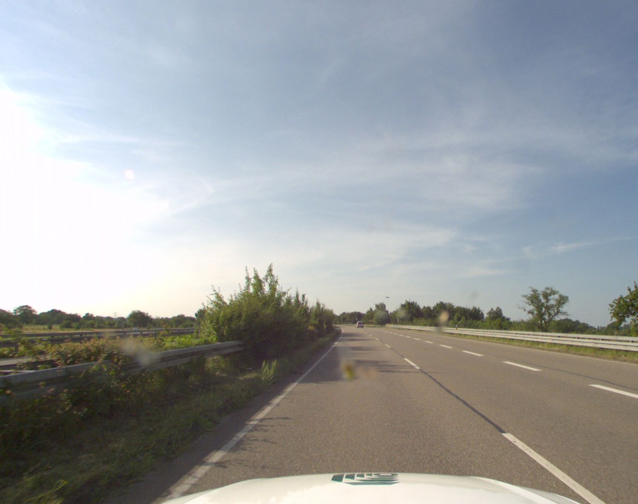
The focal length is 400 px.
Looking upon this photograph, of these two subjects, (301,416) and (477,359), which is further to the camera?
(477,359)

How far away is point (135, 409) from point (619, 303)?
35.3 m

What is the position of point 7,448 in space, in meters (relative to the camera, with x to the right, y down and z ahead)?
(-2.95, 1.86, 3.93)

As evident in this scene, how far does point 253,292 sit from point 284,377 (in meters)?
4.63

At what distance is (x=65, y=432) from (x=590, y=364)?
15.8m

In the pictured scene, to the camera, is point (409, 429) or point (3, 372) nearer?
point (3, 372)

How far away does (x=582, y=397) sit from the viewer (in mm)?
7401

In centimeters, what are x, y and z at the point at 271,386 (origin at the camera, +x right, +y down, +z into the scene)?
(-115, 328, 972)

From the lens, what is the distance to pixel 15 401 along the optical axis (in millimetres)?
4059

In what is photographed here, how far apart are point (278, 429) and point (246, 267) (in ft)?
37.5

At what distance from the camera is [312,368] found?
13.7m

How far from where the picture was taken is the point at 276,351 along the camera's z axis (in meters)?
15.1

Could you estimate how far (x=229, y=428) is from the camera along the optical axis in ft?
19.3

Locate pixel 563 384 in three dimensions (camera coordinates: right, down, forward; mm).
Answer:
(6166, 3250, 9247)

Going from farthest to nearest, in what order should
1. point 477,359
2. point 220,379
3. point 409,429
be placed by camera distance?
point 477,359 > point 220,379 > point 409,429

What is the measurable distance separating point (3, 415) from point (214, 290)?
1033 centimetres

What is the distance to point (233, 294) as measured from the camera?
14.0 meters

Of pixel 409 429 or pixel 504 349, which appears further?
pixel 504 349

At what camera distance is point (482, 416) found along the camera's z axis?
19.9 ft

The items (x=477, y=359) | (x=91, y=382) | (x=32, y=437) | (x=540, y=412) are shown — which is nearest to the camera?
(x=32, y=437)

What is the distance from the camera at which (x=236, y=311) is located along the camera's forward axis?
12.5 m

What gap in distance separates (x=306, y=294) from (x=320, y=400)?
20.6 metres

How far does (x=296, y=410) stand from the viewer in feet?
22.8
